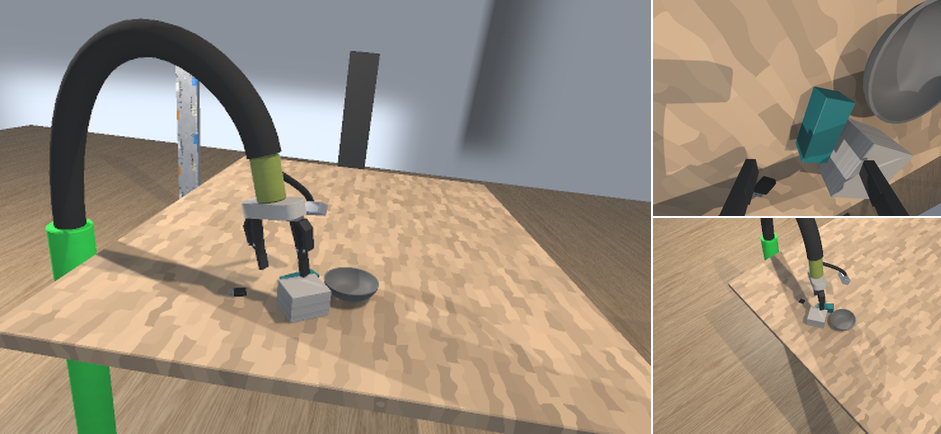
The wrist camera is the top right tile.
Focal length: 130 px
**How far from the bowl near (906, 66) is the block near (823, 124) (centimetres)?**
11.2

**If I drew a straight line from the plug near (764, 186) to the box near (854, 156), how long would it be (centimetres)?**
11.5

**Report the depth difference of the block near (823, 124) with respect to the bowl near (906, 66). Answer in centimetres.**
-2.5

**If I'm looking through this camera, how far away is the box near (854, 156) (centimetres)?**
12.7

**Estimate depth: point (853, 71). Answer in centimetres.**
13.2

